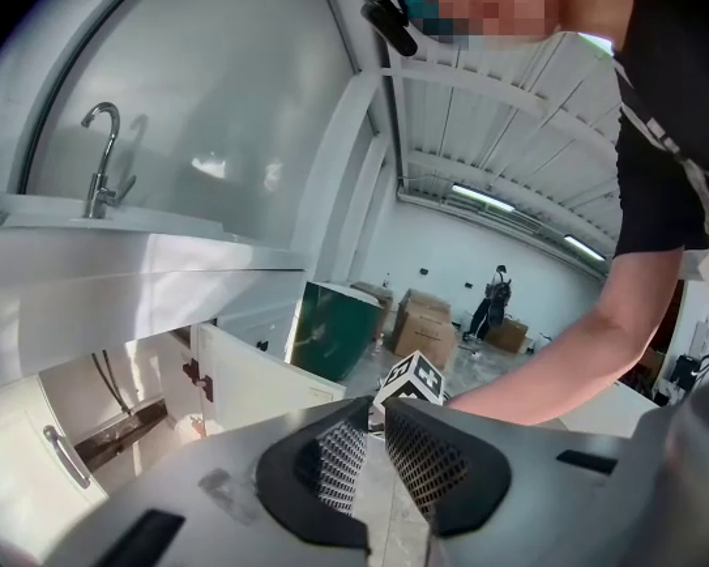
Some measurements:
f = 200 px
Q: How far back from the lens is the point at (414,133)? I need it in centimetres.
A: 238.4 centimetres
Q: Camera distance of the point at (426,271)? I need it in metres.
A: 4.054 metres
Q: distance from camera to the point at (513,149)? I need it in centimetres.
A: 176.9 centimetres
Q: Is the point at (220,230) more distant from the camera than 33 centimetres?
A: Yes
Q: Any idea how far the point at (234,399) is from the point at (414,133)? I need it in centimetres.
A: 329.3 centimetres
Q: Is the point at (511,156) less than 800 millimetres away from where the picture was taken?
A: No
